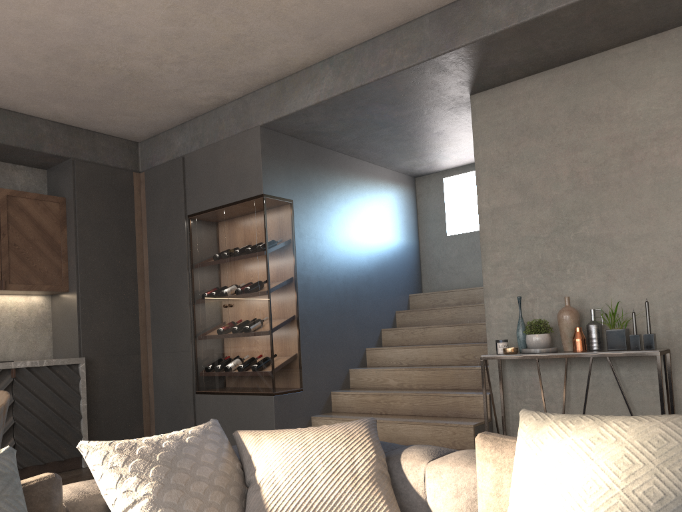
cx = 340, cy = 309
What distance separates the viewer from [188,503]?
1670 mm

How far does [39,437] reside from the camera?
484 centimetres

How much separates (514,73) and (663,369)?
2.20 metres

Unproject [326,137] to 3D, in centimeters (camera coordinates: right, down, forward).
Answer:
(-13, -151, 515)

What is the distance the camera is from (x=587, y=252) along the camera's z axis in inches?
153

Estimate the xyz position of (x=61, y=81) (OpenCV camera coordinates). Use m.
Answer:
(-2.12, -1.73, 4.46)

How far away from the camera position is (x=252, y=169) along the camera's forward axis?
191 inches

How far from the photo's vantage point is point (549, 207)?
405cm

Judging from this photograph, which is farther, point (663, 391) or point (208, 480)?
point (663, 391)

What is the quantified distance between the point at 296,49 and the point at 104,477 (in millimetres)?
3443

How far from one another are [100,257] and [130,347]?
878 millimetres

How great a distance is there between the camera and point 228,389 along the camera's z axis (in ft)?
16.5

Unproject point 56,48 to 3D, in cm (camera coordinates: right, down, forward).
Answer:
(-192, -177, 398)

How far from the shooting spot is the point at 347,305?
552cm

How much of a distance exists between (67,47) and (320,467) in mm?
3573

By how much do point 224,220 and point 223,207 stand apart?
50 cm

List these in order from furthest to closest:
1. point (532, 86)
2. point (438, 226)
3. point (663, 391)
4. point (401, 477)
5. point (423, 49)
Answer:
point (438, 226) > point (532, 86) > point (423, 49) > point (663, 391) > point (401, 477)

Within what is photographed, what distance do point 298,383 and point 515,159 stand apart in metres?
2.43

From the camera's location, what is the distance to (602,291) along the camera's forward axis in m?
3.84

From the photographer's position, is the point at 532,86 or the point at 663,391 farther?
the point at 532,86

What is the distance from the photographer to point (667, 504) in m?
1.23

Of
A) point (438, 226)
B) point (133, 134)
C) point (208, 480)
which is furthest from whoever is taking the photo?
point (438, 226)

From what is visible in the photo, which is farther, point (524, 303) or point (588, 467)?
point (524, 303)
